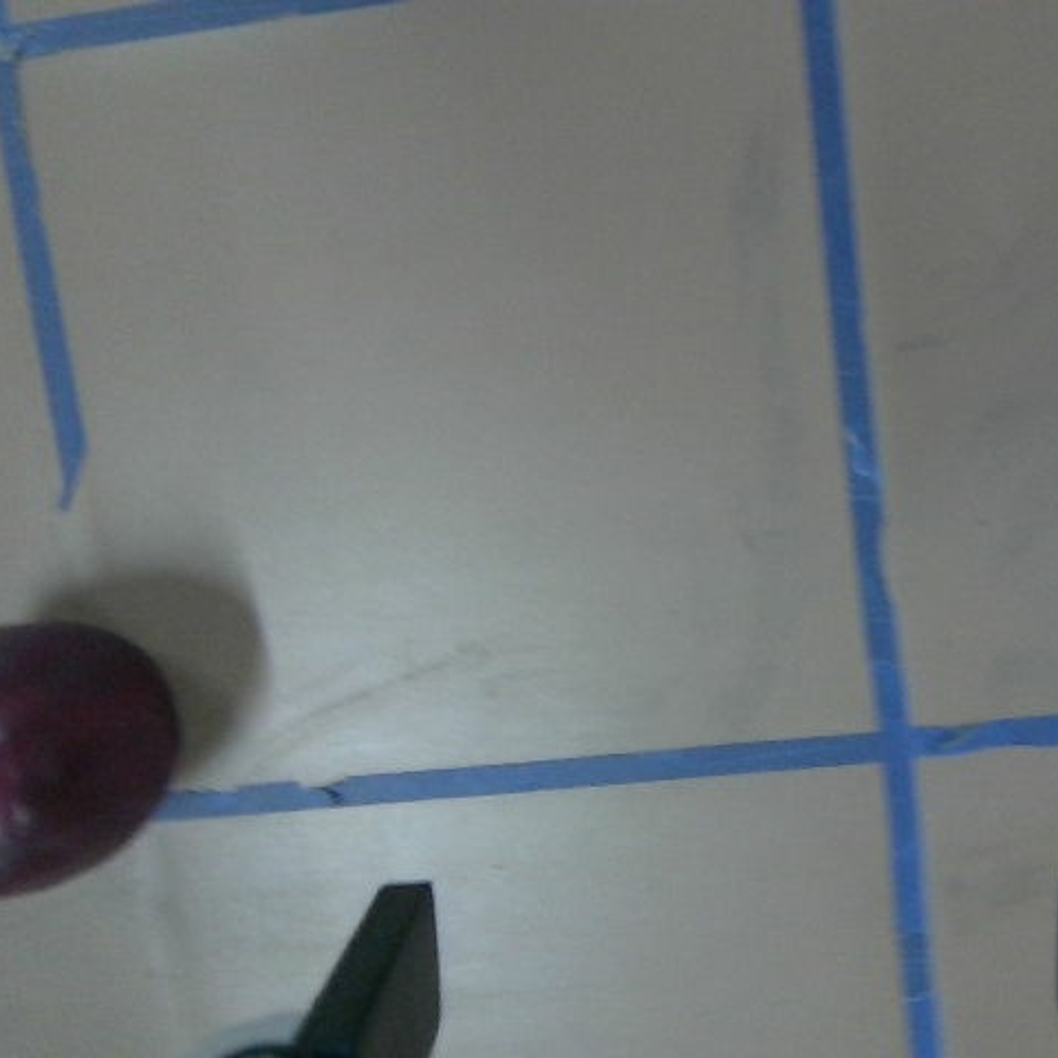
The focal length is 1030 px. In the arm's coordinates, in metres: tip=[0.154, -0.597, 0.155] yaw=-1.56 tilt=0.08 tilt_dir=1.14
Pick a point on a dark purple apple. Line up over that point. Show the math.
Dark purple apple: pixel (67, 721)
Where the gripper would land: (742, 677)
Offset right in the image ≈ -0.191 m
Offset up in the image ≈ -0.004 m
Image right, in the arm's axes = (cos(yaw), sin(yaw)) = (cos(-1.56), sin(-1.56)) = (0.011, -1.000)
Image up, in the arm's axes = (-sin(yaw), cos(yaw)) = (1.000, 0.011)
Move = offset right * image right + offset up * image up = -0.191 * (0.011, -1.000) + (-0.004) * (1.000, 0.011) = (-0.006, 0.191) m
Target = tip + move = (0.154, -0.597) + (-0.006, 0.191) = (0.148, -0.406) m
Distance to move = sqrt((-0.006)^2 + 0.191^2) = 0.191 m
Lined up before the move (within 0.02 m)? 0.191 >= 0.02, so no
